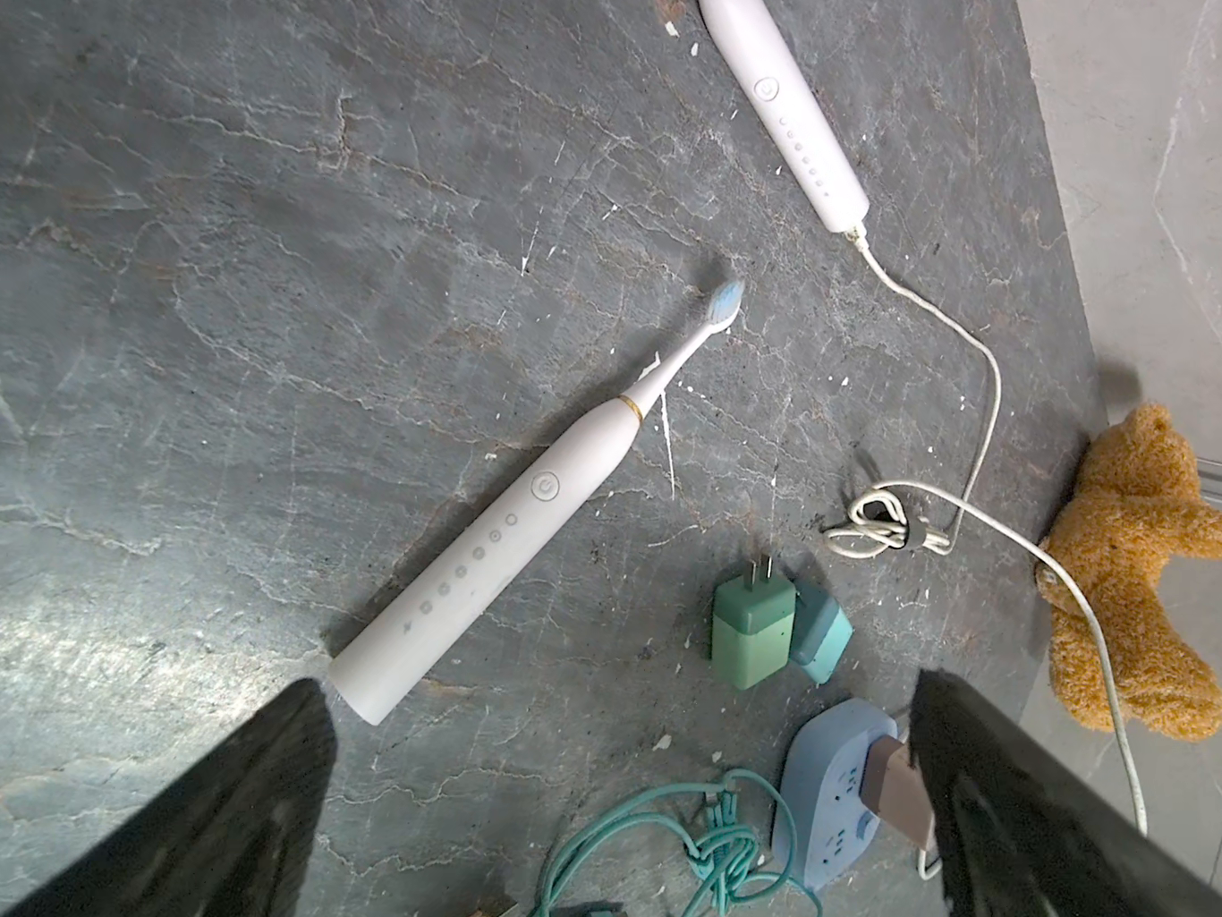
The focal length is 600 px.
the green adapter at (756, 601) width across	4.4 cm.
deeper object, the green adapter at (756, 601) vs the electric toothbrush at (428, 616)	The green adapter.
real distance the green adapter at (756, 601) to the electric toothbrush at (428, 616)	17.5 cm.
